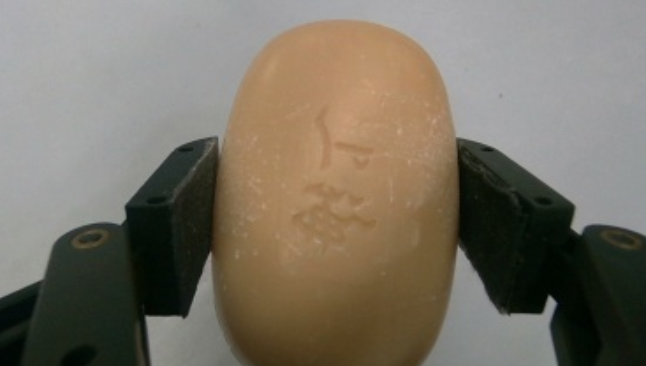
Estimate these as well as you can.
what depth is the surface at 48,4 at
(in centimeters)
About 18.0 centimeters from the camera.

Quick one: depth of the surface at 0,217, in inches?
Its depth is about 6.1 inches.

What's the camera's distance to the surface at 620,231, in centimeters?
Looks like 7.4 centimeters.

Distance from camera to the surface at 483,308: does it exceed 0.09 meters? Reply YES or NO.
YES

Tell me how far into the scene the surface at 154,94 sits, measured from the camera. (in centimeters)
It's about 17.1 centimeters away.

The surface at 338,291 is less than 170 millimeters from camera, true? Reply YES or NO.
YES

